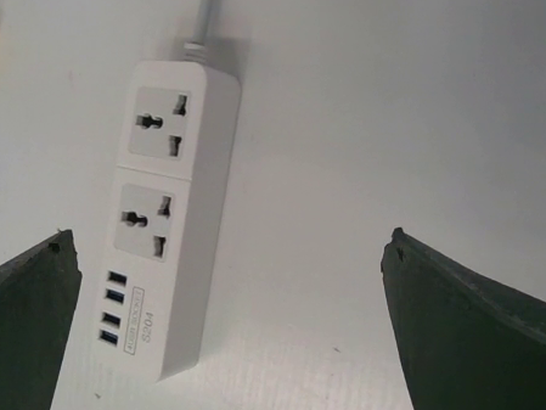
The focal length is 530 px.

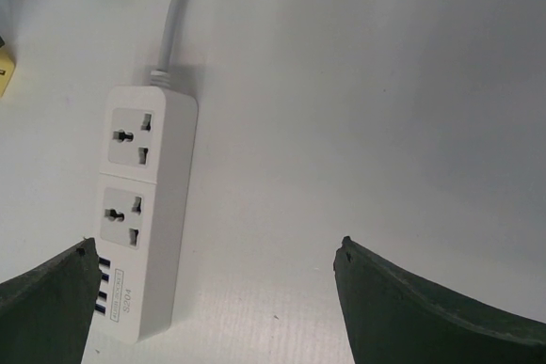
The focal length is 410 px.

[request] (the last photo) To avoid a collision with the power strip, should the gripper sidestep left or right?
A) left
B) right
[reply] B
